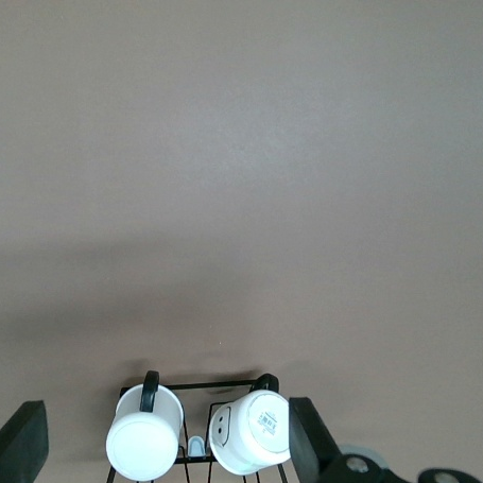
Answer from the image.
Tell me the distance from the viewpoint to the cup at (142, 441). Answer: ~48.4 cm
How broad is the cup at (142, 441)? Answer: ~8.3 cm
